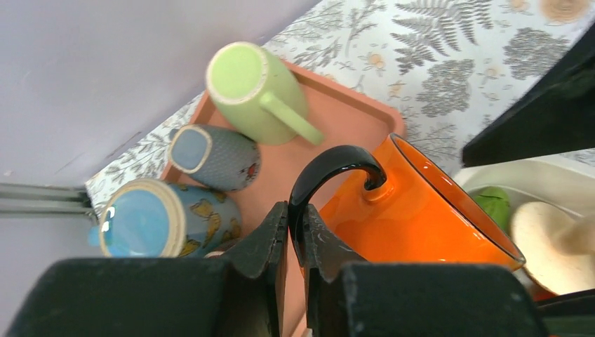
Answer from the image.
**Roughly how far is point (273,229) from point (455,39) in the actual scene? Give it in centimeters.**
33.2 cm

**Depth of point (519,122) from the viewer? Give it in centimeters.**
15.1 cm

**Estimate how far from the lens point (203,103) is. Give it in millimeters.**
358 mm

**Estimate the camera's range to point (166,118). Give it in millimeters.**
415 mm

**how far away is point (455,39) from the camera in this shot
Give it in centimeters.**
32.9 cm

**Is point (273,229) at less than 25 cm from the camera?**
Yes

